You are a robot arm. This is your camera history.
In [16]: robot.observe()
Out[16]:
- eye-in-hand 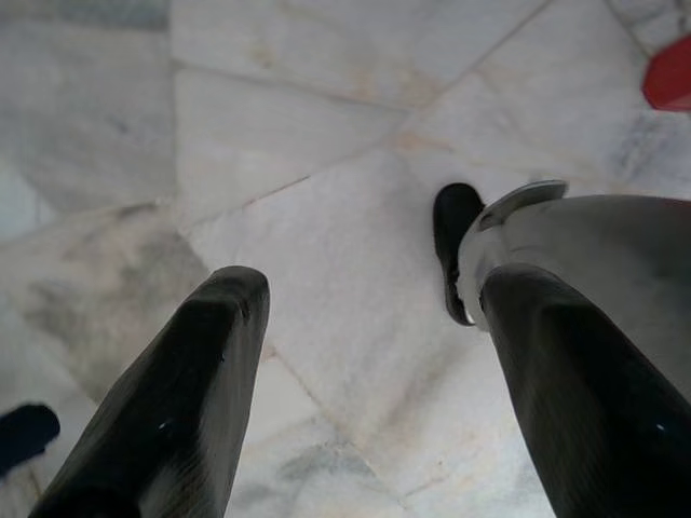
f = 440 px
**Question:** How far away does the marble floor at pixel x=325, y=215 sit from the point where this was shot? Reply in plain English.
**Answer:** Its depth is about 62.3 cm.

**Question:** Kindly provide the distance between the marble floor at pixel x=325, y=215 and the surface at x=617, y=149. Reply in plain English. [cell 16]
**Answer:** I get 40.3 cm.

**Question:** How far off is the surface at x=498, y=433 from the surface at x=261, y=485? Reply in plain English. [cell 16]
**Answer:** 38.1 cm or so.

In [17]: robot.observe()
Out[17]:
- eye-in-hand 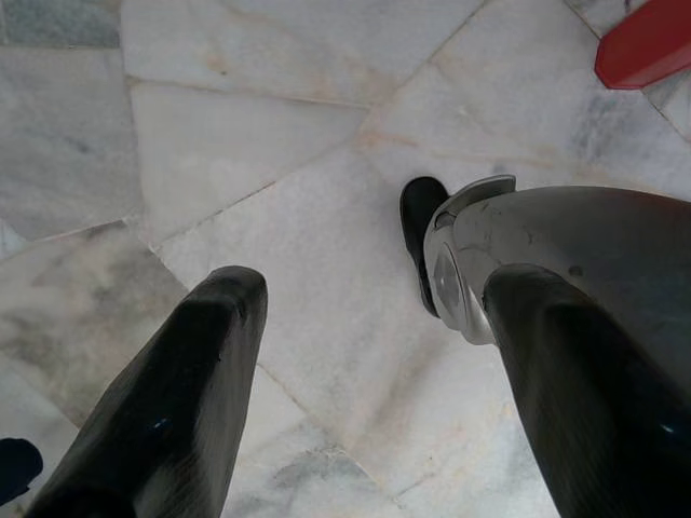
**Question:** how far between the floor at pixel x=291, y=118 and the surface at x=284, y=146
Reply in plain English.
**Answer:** 3.8 cm

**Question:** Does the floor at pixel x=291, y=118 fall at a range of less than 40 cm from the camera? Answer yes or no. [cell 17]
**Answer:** no

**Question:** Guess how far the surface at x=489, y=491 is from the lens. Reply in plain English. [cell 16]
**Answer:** Maybe 65.8 cm.

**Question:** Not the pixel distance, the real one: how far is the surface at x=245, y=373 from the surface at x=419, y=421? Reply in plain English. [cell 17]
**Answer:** Close to 61.6 cm.

